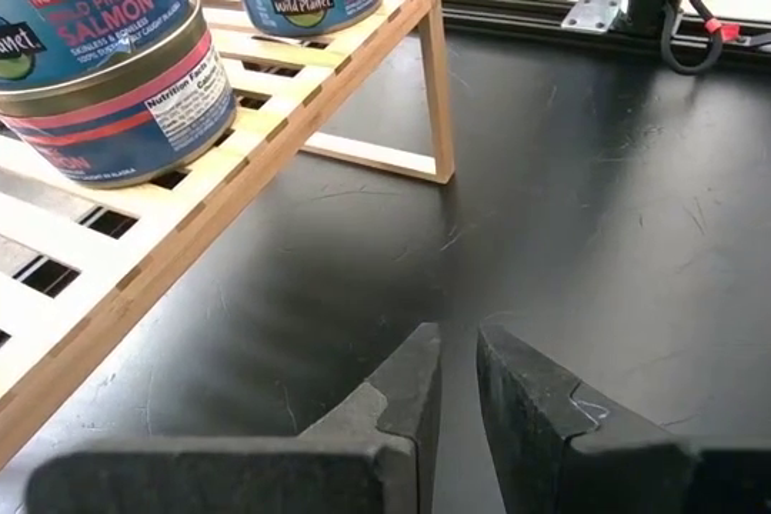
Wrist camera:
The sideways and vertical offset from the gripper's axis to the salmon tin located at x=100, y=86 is 4 inches to the left and 2 inches up.
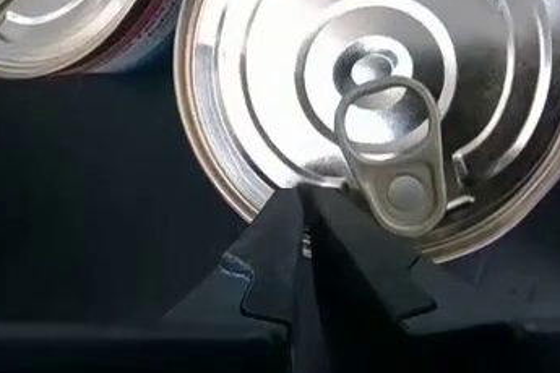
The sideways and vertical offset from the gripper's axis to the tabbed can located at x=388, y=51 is 1 inch to the right and 1 inch up.
